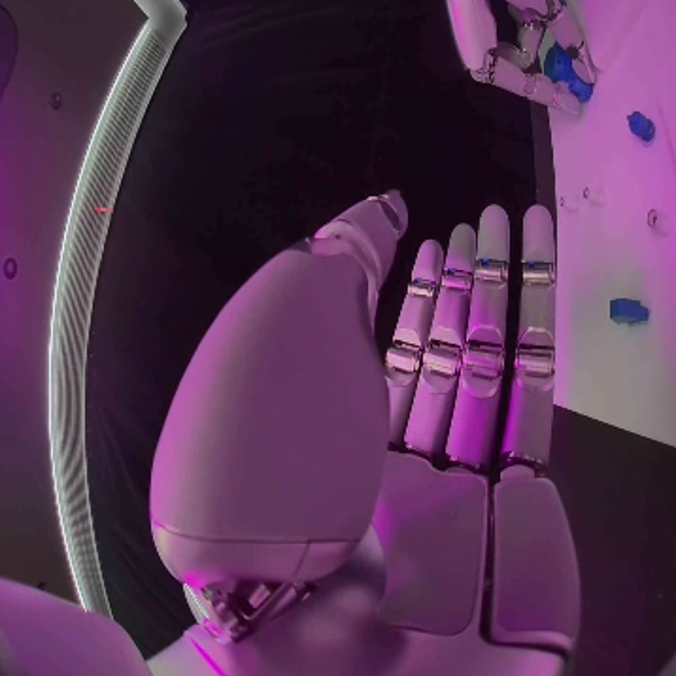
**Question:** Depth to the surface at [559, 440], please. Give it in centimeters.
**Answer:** 17.6 cm

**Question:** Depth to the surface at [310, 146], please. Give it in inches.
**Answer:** 27.5 in

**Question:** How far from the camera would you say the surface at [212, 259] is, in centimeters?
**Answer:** 79.5 cm

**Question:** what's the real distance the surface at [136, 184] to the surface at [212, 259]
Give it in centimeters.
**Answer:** 70.5 cm

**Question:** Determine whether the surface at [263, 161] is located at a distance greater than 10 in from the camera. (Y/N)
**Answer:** Y

